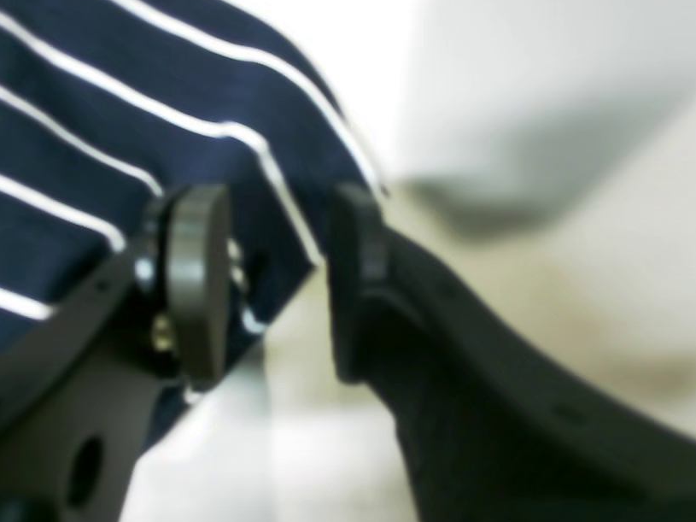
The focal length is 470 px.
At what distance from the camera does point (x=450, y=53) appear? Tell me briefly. Roughly 0.162 m.
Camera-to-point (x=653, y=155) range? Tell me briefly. 0.177 m, roughly.
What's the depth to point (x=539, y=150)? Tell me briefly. Approximately 0.171 m.
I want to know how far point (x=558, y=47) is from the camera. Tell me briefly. It's about 0.168 m away.
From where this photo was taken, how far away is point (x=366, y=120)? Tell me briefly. I'd say 0.161 m.
